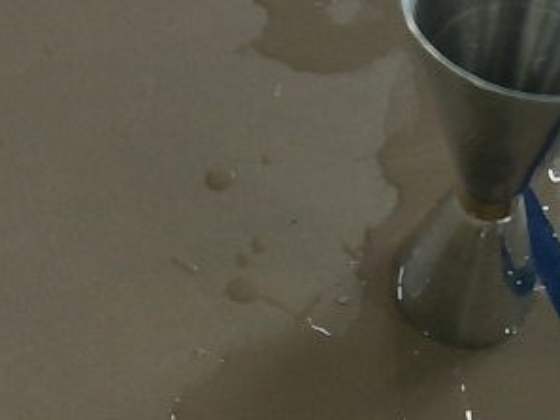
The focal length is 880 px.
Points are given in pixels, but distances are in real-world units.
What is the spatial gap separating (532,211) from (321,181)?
0.208 feet

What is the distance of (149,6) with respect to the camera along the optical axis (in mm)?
300

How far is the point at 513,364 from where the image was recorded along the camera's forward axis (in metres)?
0.231

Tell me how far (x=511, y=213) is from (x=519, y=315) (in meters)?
0.044

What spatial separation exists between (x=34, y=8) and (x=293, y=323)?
14.1cm

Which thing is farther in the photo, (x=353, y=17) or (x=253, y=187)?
(x=353, y=17)

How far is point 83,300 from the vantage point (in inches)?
9.79

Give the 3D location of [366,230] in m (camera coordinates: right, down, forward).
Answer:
(0.025, 0.006, 0.254)

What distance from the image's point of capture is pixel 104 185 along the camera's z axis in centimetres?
26.7

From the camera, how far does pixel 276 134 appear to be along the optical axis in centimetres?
27.2

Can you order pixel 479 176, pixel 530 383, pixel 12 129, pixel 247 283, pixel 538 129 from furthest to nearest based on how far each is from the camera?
pixel 12 129 > pixel 247 283 > pixel 530 383 > pixel 479 176 > pixel 538 129

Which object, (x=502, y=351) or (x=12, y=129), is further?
(x=12, y=129)

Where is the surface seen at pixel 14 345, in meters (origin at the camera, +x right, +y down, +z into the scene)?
(-0.071, 0.037, 0.244)

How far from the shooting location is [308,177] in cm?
26.4

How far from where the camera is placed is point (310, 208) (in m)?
0.259

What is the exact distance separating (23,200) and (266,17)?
0.097 m

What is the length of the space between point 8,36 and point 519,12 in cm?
18.4

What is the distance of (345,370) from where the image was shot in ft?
0.766

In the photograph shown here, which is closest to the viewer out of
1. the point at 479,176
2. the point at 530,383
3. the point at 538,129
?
the point at 538,129

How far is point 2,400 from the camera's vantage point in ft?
0.775

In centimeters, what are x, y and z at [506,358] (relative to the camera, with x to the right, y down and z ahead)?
(6.1, 4.0, 23.2)

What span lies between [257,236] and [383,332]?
0.153 ft

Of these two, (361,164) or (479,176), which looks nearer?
(479,176)
